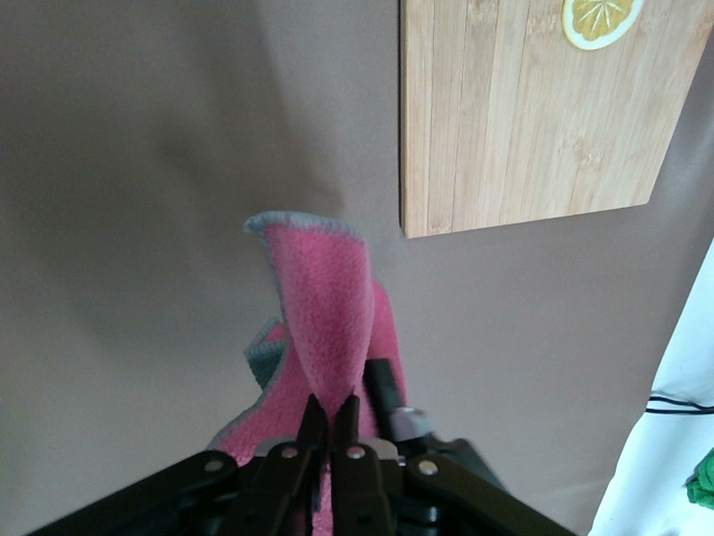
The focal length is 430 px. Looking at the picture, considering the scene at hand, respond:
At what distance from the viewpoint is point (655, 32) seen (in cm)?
32.1

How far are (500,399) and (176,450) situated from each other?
15.57 inches

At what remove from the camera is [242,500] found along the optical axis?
9.0 cm

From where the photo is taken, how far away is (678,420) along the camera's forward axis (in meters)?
0.68

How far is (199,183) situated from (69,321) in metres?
0.17

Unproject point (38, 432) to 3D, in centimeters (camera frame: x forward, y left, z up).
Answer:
(42.8, 32.2, -16.0)

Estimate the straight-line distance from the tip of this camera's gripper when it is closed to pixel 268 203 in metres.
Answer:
0.23

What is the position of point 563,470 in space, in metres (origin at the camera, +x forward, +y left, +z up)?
(0.699, -0.332, -0.323)

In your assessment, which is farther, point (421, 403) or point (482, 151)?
point (421, 403)

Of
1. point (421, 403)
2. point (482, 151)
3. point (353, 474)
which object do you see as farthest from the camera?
point (421, 403)

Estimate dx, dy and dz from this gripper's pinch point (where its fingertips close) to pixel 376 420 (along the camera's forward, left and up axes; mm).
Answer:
(38, -18, -7)

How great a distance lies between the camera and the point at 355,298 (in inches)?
6.08

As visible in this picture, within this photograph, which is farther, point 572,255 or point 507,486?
point 507,486

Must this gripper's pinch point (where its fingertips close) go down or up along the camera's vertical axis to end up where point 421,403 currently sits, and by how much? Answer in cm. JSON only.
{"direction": "down", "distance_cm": 9.7}

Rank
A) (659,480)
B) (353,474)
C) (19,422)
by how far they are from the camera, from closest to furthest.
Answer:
(353,474), (19,422), (659,480)

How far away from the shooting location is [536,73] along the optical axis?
12.59 inches

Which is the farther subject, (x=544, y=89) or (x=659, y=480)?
(x=659, y=480)

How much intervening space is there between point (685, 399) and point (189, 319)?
71.4 cm

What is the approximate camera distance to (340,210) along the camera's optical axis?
36.2 centimetres

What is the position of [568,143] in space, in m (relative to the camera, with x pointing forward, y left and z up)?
(0.360, -0.174, 0.108)

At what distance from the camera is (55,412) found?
1.372ft

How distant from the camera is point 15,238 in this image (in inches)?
12.55

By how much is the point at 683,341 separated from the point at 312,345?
609 mm

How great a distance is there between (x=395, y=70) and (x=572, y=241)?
250mm

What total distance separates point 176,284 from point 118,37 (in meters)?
0.19

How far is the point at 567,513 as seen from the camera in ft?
2.60

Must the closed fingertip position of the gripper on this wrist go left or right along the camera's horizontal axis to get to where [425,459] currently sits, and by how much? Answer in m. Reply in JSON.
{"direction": "right", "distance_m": 0.027}
